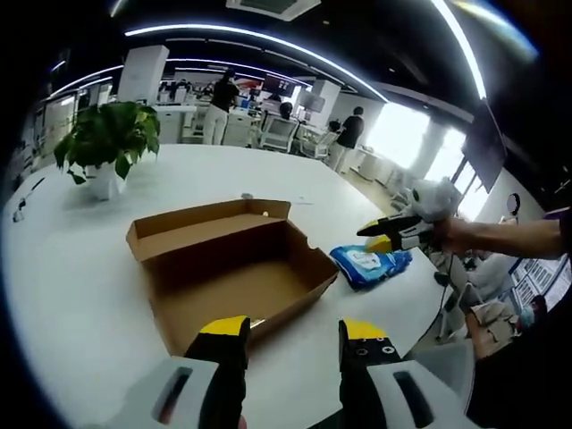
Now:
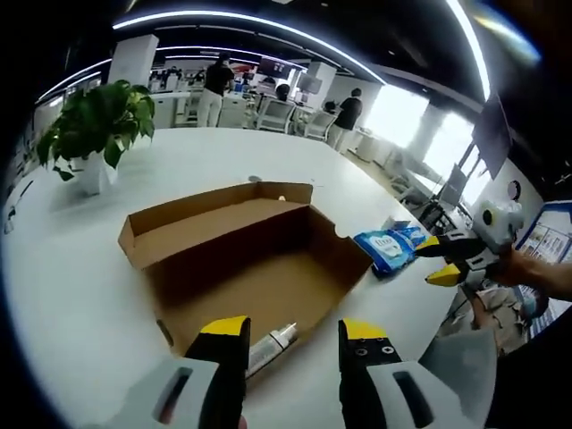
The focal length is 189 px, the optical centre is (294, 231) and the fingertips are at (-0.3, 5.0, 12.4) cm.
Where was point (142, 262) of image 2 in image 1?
[143, 256]
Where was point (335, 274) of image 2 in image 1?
[306, 281]
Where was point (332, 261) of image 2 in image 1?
[305, 269]
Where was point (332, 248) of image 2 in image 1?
[305, 258]
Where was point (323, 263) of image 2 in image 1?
[298, 271]
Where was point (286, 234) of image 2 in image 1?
[266, 244]
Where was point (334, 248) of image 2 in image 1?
[307, 258]
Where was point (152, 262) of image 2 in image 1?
[151, 256]
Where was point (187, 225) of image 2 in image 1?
[183, 232]
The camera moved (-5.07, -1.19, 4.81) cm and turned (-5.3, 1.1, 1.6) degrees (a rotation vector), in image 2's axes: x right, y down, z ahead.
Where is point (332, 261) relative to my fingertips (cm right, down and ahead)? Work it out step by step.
Same point in image 1: (305, 269)
Lens distortion: small
Without the rotation = (305, 269) rotated by (5.3, -1.1, -1.6) degrees = (302, 251)
Disparity in x = 302 − 332 = -30 px
Pixels from centre = 302 − 294 = 8 px
Depth = (focal length × move right − pixels from centre × move ahead) ÷ disparity = (189 × (-5.07) − 8 × 4.81) ÷ (-30) = (-958.23 − 38.48) ÷ (-30) = -996.71 ÷ (-30) = 33.2 cm
Right of the camera ≈ 6.9 cm
Down from the camera ≈ 5.4 cm
Offset = (right, down, depth) − fingertips = (6.9, 5.4, 33.2) − (-0.3, 5.0, 12.4) = (7.2, 0.4, 20.8) cm
Between the fingers? no
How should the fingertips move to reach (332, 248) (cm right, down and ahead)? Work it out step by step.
Same point in image 1: (305, 258)
Lens distortion: small
Without the rotation = (305, 258) rotated by (5.3, -1.1, -1.6) degrees = (302, 240)
Disparity in x = 302 − 332 = -30 px
Pixels from centre = 302 − 294 = 8 px
Depth = (focal length × move right − pixels from centre × move ahead) ÷ disparity = (189 × (-5.07) − 8 × 4.81) ÷ (-30) = (-958.23 − 38.48) ÷ (-30) = -996.71 ÷ (-30) = 33.2 cm
Right of the camera ≈ 6.9 cm
Down from the camera ≈ 3.1 cm
Offset = (right, down, depth) − fingertips = (6.9, 3.1, 33.2) − (-0.3, 5.0, 12.4) = (7.2, -1.9, 20.8) cm
Between the fingers? no
